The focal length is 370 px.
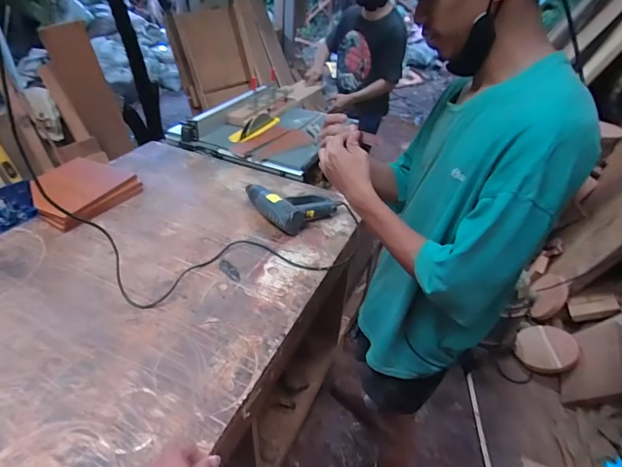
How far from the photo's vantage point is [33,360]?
68.3 cm

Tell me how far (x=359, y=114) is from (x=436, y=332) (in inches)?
64.07

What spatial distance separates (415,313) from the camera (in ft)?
2.489

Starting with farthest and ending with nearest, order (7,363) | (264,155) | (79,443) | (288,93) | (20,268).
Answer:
(288,93) → (264,155) → (20,268) → (7,363) → (79,443)

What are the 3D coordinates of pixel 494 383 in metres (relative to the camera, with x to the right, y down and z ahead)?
(0.775, 0.642, 1.663)

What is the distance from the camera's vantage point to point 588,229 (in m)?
2.089

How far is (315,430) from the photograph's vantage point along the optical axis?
143.6cm

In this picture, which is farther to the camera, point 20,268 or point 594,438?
point 594,438

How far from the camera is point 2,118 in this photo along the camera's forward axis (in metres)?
1.688

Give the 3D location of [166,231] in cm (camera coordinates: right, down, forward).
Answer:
(-43.2, -0.5, 104.2)

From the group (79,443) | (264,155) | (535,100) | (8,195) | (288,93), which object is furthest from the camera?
(288,93)

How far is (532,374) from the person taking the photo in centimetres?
179.5

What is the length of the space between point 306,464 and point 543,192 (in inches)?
50.45

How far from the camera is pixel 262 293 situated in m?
0.885

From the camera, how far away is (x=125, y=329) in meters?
0.761

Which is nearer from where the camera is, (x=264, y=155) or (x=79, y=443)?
(x=79, y=443)

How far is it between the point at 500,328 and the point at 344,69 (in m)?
1.541

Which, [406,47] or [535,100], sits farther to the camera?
[406,47]

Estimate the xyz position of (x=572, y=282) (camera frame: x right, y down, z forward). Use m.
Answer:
(1.316, 0.247, 2.018)

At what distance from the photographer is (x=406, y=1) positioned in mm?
1817

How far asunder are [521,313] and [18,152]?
2560 millimetres

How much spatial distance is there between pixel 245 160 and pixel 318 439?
111.1 cm

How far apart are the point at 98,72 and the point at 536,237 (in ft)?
7.724
